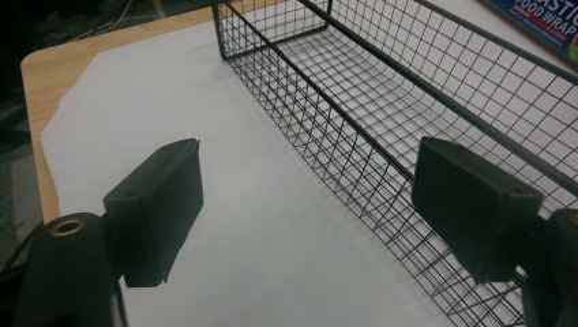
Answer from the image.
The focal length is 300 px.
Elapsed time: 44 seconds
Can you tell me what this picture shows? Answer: A dark two-fingered gripper is held over a table covered in white paper, with a black wire basket and part of a food wrap box on the right.
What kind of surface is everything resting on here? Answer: A wooden table covered with white paper
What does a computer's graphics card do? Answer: A graphics card produces the images that a computer shows on its screen.
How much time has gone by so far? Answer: So far, 44 seconds have gone by.
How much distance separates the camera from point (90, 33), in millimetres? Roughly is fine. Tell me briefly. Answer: In this image, the depth of point (90, 33) is roughly 1483 mm.
